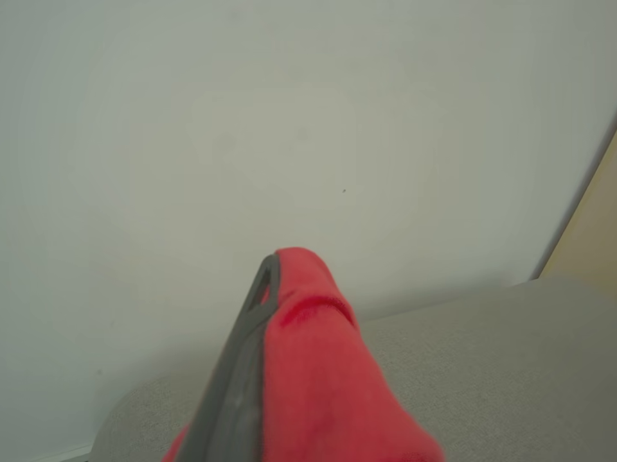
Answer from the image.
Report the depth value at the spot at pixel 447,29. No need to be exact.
About 49 cm.
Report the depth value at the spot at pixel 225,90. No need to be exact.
About 40 cm.
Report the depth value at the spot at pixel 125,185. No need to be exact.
About 39 cm.
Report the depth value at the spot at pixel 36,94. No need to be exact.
About 32 cm.
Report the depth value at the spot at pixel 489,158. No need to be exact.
About 67 cm.
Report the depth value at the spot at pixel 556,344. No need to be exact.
About 54 cm.
